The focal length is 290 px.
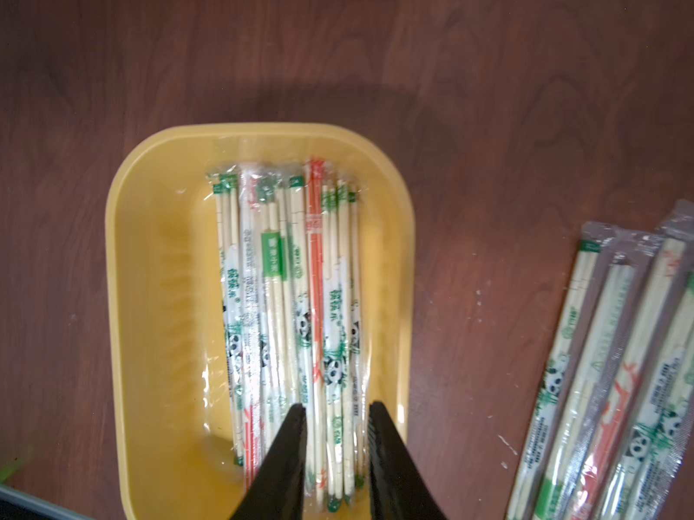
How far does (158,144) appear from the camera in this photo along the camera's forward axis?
15.2 centimetres

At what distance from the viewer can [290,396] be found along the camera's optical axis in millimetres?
200

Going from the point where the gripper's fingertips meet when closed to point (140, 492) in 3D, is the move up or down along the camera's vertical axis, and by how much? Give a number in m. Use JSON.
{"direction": "down", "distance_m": 0.082}

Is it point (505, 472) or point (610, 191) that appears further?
point (505, 472)

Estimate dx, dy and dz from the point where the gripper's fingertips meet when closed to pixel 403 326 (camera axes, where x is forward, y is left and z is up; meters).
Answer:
(0.050, -0.028, 0.019)

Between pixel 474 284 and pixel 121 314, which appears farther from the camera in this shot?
pixel 474 284

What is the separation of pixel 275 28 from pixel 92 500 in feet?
1.258

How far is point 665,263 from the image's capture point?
0.192 meters

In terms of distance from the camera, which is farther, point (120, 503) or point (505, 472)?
point (120, 503)

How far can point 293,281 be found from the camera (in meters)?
0.193

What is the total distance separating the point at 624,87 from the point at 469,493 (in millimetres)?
280

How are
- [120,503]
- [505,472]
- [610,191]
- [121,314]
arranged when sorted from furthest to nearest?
1. [120,503]
2. [505,472]
3. [610,191]
4. [121,314]

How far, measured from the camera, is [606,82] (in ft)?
0.615

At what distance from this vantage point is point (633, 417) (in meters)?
0.204

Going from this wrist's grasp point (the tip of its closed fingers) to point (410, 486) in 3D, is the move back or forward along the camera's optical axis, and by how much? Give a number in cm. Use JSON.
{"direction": "back", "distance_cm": 3.1}

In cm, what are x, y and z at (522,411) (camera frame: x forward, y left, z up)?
(21.1, -12.6, -10.1)

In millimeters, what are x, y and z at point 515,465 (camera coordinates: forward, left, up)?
(216, -123, -140)

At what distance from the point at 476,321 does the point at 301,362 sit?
0.124 metres

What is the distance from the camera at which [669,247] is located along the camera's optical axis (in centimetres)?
19.2

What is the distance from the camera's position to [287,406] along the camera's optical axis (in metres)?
0.200

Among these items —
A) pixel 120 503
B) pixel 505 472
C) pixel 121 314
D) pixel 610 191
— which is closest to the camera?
pixel 121 314

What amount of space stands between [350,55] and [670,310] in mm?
266

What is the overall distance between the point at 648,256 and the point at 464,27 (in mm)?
185

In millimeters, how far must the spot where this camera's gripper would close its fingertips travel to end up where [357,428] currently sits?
121

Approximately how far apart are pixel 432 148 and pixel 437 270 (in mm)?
78

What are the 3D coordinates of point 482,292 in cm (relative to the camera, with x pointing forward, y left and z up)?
(20.5, -9.4, -2.1)

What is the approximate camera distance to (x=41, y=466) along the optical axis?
0.812ft
